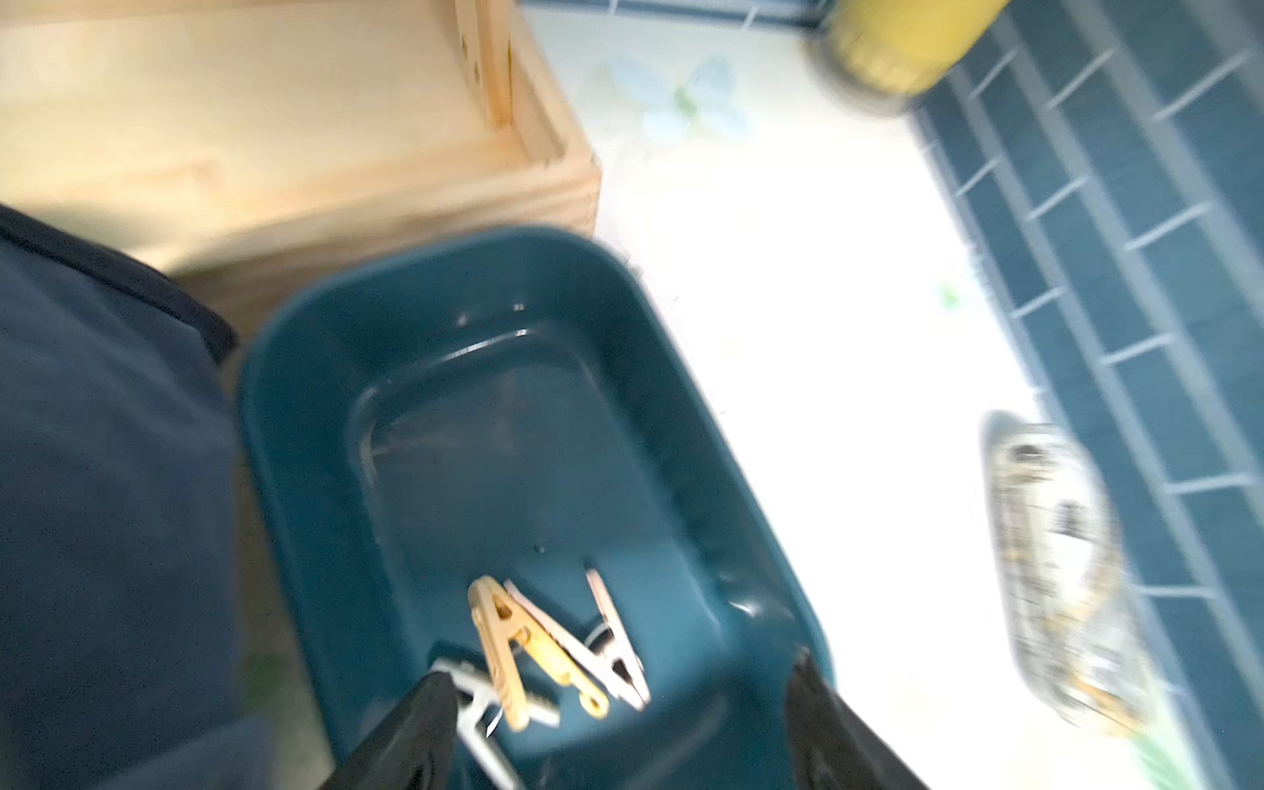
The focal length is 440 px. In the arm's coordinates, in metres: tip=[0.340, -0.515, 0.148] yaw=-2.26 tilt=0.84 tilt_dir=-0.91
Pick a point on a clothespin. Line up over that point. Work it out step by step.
Clothespin: at (502, 621)
Spot straight below the gripper: (559, 630)
Gap right in the picture ≈ -0.026 m
Gap up in the picture ≈ 0.005 m
Picture right, in the arm's axes = (cos(yaw), sin(yaw)) = (cos(-2.26), sin(-2.26)) = (-0.636, -0.772)
Picture up, in the arm's axes = (-sin(yaw), cos(yaw)) = (0.772, -0.636)
Move = gap right × picture right + gap up × picture up = -0.026 × (-0.636, -0.772) + 0.005 × (0.772, -0.636) = (0.020, 0.017) m
Target = tip + move = (0.340, -0.515) + (0.020, 0.017) = (0.360, -0.498) m
Distance to move = √(0.020² + 0.017²) = 0.026 m
Lined up to begin with (within 0.02 m)? 0.026 ≥ 0.02, so no
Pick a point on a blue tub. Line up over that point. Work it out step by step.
Blue tub: at (480, 426)
Spot straight below the gripper: (559, 630)
Gap right in the picture ≈ -0.044 m
Gap up in the picture ≈ 0.092 m
Picture right, in the arm's axes = (cos(yaw), sin(yaw)) = (cos(-2.26), sin(-2.26)) = (-0.636, -0.772)
Picture up, in the arm's axes = (-sin(yaw), cos(yaw)) = (0.772, -0.636)
Move = gap right × picture right + gap up × picture up = -0.044 × (-0.636, -0.772) + 0.092 × (0.772, -0.636) = (0.099, -0.025) m
Target = tip + move = (0.340, -0.515) + (0.099, -0.025) = (0.439, -0.540) m
Distance to move = √(0.099² + (-0.025)²) = 0.102 m
Lined up to begin with (within 0.02 m)? 0.102 ≥ 0.02, so no
